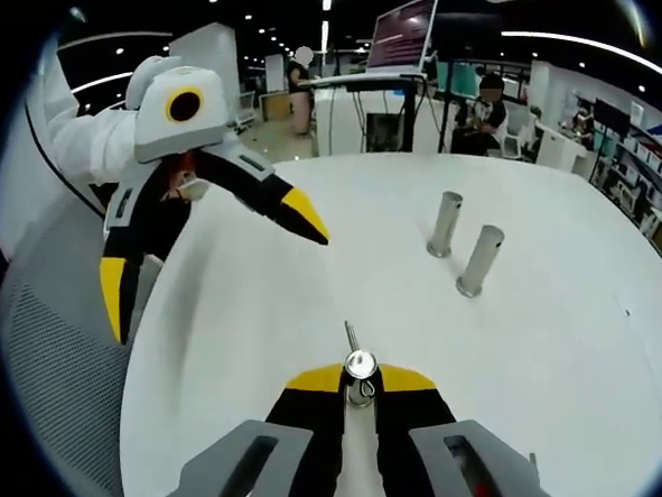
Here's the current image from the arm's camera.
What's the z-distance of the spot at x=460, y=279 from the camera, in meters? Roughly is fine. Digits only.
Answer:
0.19
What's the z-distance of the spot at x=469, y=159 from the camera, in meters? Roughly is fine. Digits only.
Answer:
0.45
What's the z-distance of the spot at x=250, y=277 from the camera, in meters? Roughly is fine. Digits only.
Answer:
0.22
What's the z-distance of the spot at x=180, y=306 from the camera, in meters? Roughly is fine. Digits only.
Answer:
0.20
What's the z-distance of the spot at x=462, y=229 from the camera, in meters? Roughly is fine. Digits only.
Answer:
0.26
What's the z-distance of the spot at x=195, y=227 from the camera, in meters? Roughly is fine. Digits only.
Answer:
0.30
